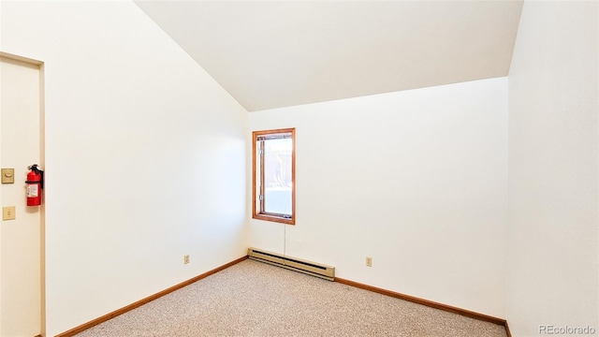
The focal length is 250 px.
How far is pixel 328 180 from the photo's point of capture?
329 centimetres

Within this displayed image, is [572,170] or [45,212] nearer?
[572,170]

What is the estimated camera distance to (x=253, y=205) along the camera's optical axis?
13.2ft

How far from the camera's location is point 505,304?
2281mm

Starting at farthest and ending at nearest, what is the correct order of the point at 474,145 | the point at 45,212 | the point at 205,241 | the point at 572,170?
the point at 205,241 → the point at 474,145 → the point at 45,212 → the point at 572,170

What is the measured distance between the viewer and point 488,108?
93.3 inches

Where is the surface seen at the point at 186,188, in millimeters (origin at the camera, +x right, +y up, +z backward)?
(-1373, -245, -3084)

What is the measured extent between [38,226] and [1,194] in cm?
34

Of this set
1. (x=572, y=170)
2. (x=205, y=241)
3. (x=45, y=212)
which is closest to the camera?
(x=572, y=170)

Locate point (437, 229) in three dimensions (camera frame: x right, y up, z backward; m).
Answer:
(1.41, -0.63, -2.60)

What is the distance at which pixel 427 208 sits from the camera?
264 centimetres

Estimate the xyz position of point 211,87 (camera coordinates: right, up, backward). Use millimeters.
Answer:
(-1176, 1077, -3369)

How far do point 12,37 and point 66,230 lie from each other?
4.96ft

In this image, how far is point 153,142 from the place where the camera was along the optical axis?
275cm

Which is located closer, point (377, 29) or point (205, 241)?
point (377, 29)

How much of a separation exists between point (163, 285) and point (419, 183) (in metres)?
3.04

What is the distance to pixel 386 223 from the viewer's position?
2873mm

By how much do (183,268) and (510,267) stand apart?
3332 millimetres

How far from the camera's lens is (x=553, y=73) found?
123cm

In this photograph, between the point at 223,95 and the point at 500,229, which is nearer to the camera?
the point at 500,229

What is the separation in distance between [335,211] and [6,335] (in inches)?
122

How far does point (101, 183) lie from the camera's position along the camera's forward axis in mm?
2340

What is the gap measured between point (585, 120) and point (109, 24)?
3376 millimetres
